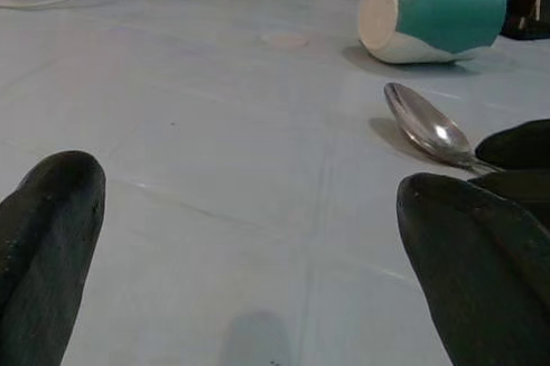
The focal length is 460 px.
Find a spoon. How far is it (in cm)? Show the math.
Pixel: (423, 124)
Opposite edges: (424, 151), (450, 120)
Apparent size = sqrt((450 - 424)**2 + (151 - 120)**2) = 40 px
True size ~ 2.4 cm
Depth = focal length * true size / apparent size = 460 * 2.4 / 40 = 27.6 cm
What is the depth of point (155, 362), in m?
0.149
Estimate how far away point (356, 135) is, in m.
0.286
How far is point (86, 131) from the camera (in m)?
0.269
